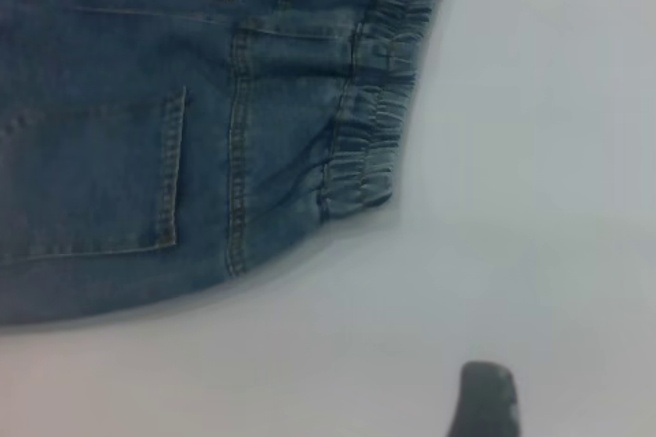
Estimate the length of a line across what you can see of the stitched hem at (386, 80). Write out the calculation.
Real size ≈ 3.9 cm
Opposite edges: (353, 72), (412, 87)
Size in pixels = √((412 − 353)² + (87 − 72)²) = 61 px
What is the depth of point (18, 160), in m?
0.52
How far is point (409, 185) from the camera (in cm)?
48.8
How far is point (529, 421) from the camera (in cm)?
40.8
